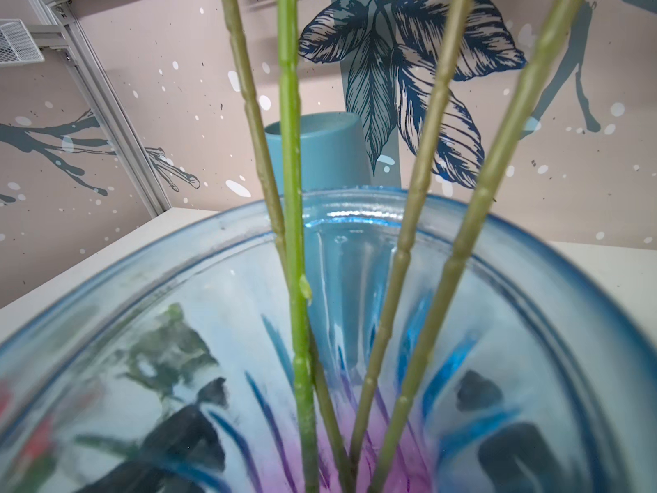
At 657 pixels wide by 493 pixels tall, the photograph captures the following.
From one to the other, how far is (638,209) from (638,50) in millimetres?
175

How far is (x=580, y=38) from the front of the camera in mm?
277

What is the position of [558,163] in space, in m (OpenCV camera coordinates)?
(0.302, -0.102, 0.340)

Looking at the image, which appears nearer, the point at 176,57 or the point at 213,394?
the point at 213,394

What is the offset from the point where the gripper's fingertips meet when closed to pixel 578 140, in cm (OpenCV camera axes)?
(30.5, -17.2, 22.4)

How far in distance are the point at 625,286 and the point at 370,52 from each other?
1.361 feet

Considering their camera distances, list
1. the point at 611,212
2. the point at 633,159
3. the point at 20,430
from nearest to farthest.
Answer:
1. the point at 20,430
2. the point at 633,159
3. the point at 611,212

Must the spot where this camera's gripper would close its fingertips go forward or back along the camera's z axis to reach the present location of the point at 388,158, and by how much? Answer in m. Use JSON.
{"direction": "forward", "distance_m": 0.347}

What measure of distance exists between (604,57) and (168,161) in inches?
30.84

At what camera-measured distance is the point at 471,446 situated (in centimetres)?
8.4

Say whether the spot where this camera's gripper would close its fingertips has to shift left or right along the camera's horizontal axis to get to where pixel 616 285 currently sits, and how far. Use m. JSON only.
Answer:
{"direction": "right", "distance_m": 0.322}

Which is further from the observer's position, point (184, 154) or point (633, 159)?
point (184, 154)

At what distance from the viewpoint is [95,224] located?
0.66 m

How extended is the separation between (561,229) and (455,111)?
221 millimetres

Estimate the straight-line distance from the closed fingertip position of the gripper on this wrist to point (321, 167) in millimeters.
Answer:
123

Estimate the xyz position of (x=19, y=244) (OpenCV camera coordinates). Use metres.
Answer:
(-0.581, -0.004, 0.566)

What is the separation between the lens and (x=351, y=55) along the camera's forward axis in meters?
0.39

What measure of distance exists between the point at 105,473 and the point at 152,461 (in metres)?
0.08

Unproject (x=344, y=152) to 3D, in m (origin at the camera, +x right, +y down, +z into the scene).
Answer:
(0.011, -0.056, 0.176)

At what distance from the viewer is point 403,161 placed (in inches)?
17.06

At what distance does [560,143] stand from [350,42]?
306mm

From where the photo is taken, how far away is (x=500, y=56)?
317 millimetres

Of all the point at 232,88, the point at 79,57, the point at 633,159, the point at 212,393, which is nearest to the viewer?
the point at 212,393

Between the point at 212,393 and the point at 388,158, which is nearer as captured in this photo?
the point at 212,393

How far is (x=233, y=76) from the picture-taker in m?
0.49

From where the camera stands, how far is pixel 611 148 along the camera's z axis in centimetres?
30.9

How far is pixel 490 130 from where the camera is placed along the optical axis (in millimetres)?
358
